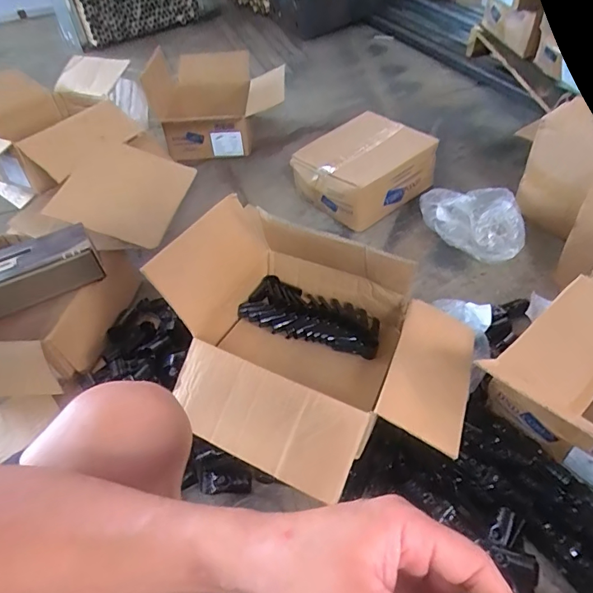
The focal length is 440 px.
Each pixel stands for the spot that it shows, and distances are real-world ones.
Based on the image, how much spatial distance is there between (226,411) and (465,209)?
810 millimetres

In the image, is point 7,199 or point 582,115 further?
point 7,199

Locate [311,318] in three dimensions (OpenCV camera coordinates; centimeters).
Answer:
(2.9, 4.3, 84.9)

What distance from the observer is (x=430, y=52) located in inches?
87.36

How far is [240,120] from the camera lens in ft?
4.812

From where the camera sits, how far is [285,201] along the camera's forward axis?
141.9 centimetres

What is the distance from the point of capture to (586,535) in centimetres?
61.3

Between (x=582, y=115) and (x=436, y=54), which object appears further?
(x=436, y=54)

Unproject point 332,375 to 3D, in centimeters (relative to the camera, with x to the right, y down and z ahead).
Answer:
(6.7, 14.5, 80.6)

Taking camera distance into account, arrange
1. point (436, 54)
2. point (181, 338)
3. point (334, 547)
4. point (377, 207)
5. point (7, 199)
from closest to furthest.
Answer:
point (334, 547)
point (181, 338)
point (377, 207)
point (7, 199)
point (436, 54)

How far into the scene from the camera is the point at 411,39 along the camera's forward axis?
2.340 meters

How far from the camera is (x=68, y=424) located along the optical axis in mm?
364

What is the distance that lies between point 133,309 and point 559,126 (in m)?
1.096

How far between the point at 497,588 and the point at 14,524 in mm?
276

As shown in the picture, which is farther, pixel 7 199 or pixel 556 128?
pixel 7 199

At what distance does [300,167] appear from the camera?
1.261m

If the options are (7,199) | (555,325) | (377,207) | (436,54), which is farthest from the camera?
(436,54)

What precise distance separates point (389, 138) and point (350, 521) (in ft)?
4.072

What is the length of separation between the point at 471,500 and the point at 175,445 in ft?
1.692

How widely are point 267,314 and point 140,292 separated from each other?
33.4 cm

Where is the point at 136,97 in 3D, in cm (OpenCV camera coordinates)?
(-54.4, -67.7, 148.7)

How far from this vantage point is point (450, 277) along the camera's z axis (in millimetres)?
1075

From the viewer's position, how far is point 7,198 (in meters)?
1.469
